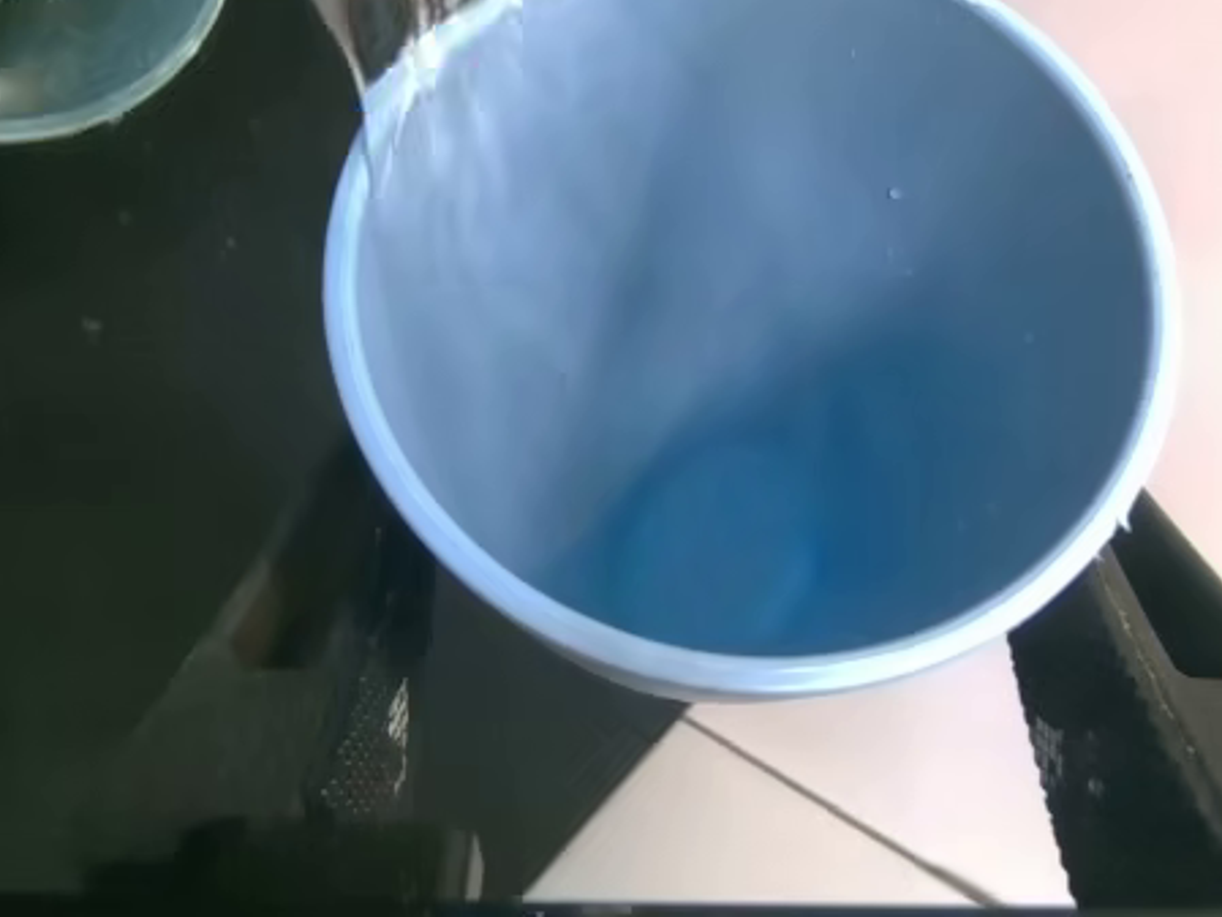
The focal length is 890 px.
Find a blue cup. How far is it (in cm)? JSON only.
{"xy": [763, 346], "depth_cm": 13.4}
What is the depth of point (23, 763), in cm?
23.3
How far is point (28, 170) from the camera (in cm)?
20.0
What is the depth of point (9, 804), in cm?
23.4
